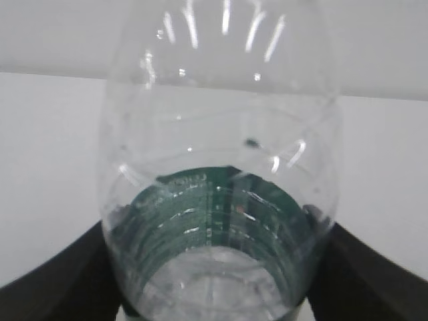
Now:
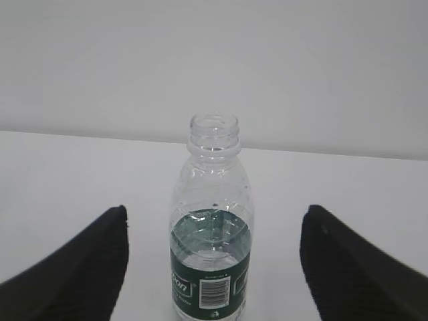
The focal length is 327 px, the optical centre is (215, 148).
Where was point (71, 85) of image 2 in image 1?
out of view
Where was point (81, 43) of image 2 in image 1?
out of view
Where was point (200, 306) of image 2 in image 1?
out of view
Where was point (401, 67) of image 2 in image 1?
out of view
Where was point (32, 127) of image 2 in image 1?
out of view
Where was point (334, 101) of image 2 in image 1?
[383, 20]
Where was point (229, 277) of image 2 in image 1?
out of view
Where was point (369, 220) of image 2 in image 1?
out of view
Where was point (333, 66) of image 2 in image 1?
out of view
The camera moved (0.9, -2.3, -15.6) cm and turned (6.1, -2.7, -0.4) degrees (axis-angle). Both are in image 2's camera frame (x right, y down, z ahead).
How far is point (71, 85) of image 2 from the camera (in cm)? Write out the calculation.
Match in image 1: out of view, so can't triangulate
Depth by eye ≈ 51.3 cm
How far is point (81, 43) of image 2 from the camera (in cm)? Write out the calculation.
Match in image 1: out of view, so can't triangulate
Depth by eye ≈ 47.2 cm
